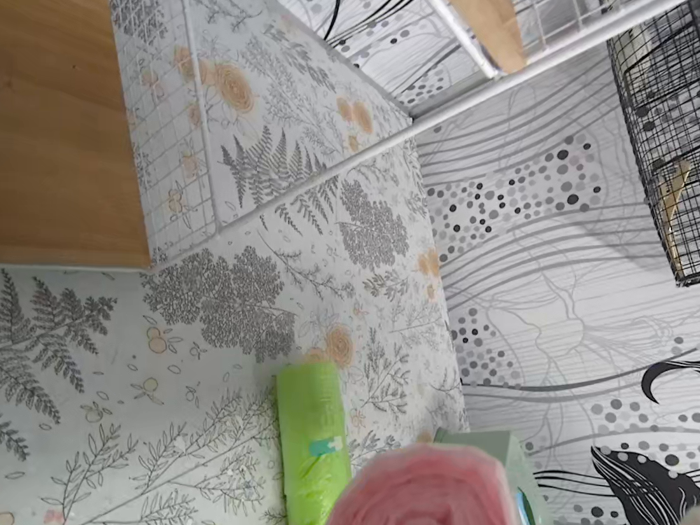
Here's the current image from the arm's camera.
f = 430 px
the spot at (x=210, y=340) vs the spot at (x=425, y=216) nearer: spot at (x=210, y=340)
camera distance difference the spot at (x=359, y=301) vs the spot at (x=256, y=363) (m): 0.13
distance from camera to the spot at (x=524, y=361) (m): 0.65
